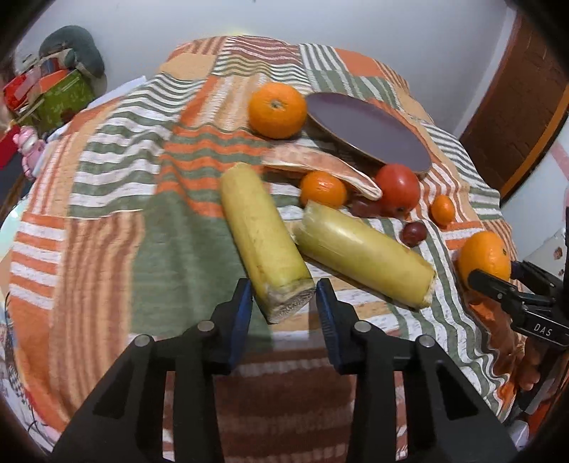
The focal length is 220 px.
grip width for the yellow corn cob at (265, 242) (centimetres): 3.2
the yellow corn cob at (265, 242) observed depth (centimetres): 11.5
